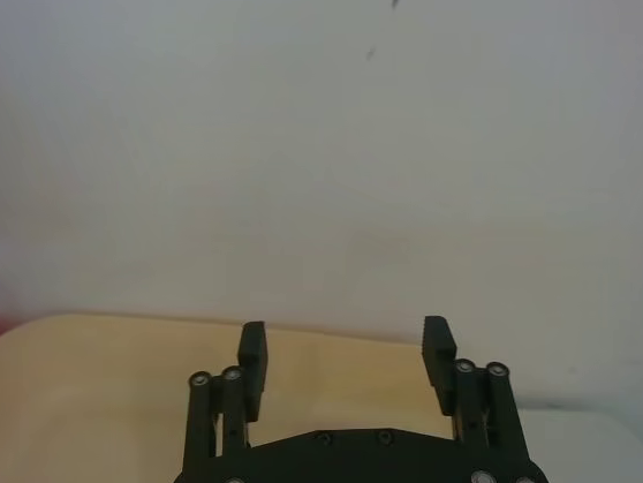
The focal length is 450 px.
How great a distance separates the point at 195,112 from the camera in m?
0.23

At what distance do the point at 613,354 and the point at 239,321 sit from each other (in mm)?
269

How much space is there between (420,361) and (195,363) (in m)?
0.17

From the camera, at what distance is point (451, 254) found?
276mm

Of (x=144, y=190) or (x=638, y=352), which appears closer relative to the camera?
(x=144, y=190)

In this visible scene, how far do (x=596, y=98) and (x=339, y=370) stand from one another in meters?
0.23

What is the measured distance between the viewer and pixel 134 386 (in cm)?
35.5

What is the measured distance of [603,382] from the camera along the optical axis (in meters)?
0.34

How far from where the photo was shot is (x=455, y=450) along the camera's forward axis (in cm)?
10.6

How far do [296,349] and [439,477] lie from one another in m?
0.23

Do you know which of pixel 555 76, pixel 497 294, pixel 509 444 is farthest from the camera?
pixel 497 294

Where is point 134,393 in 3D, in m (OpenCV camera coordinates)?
(-0.146, 0.119, 0.355)

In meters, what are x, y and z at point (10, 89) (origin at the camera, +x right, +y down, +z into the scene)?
(-0.156, -0.077, 0.226)

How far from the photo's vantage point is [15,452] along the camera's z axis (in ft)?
1.04

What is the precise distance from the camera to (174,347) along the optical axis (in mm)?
331

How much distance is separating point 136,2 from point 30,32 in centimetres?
5.5

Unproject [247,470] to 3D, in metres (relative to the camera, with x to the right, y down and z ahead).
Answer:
(-0.017, 0.053, 0.105)

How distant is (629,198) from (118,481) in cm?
36.5

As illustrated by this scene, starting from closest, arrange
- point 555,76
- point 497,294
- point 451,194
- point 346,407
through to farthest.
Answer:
point 555,76, point 451,194, point 497,294, point 346,407

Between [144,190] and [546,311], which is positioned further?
[546,311]

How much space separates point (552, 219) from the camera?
253 millimetres

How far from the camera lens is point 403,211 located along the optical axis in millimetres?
258

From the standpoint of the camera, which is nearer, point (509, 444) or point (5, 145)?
point (509, 444)
